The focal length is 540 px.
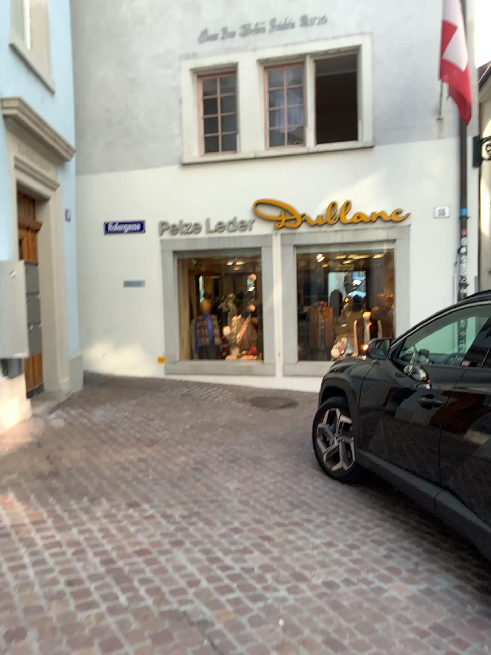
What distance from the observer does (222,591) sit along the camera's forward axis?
2621 mm

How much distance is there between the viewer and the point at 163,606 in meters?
2.45

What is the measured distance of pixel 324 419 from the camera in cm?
478

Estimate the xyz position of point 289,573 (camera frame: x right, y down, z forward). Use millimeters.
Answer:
(224, 1305, 2857)

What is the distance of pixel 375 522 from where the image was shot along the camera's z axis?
3689 millimetres

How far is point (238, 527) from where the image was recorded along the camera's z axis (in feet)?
11.1

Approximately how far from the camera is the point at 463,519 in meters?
3.17

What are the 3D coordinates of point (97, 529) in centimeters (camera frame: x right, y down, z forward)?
(-88, 120, 319)

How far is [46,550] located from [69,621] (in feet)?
2.29

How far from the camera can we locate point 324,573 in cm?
290

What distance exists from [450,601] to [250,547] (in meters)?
1.08

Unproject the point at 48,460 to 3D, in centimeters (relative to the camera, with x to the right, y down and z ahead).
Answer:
(-161, 110, 441)

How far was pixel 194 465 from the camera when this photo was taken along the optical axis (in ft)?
15.0

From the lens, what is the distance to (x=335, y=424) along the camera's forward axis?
464cm
